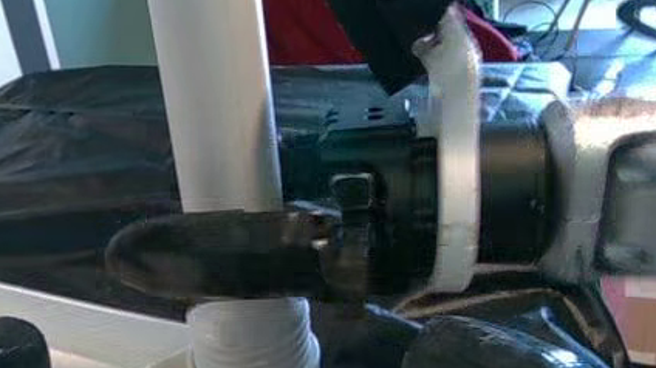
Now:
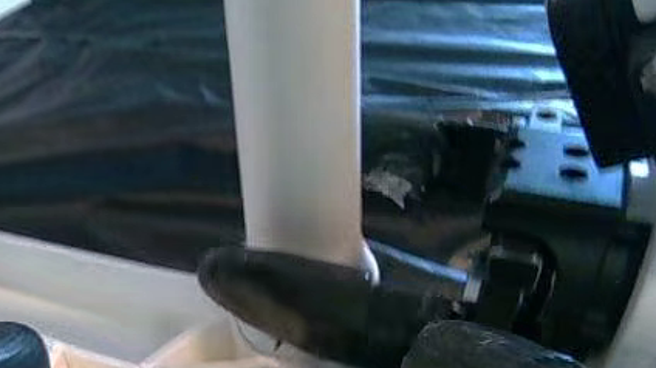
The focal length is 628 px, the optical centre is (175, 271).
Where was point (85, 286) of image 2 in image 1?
[60, 328]
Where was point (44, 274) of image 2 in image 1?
[24, 318]
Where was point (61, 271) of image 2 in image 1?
[39, 315]
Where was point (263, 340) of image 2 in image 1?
out of view
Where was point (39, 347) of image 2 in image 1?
on the gripper
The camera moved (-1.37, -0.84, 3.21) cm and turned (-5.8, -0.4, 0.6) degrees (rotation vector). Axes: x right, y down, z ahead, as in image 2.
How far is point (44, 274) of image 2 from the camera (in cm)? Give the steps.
Match in image 1: (24, 318)
Lens distortion: small
Corrected for the turn = (24, 318) rotated by (5.8, 0.4, -0.6) degrees = (29, 256)
Disparity in y = 256 - 274 = -18 px
Pixels from centre = 256 - 271 = -15 px
Depth = (focal length * move down - pixels from centre * move ahead) / disparity = (628 * (-0.84) - (-15) * 3.21) / (-18) = (-527.52 - (-48.15)) / (-18) = -479.37 / (-18) = 26.6 cm
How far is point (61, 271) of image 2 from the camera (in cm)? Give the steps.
Match in image 1: (39, 315)
Lens distortion: small
Corrected for the turn = (39, 315) rotated by (5.8, 0.4, -0.6) degrees = (44, 253)
Disparity in y = 253 - 271 = -18 px
Pixels from centre = 253 - 271 = -18 px
Depth = (focal length * move down - pixels from centre * move ahead) / disparity = (628 * (-0.84) - (-18) * 3.21) / (-18) = (-527.52 - (-57.78)) / (-18) = -469.74 / (-18) = 26.1 cm
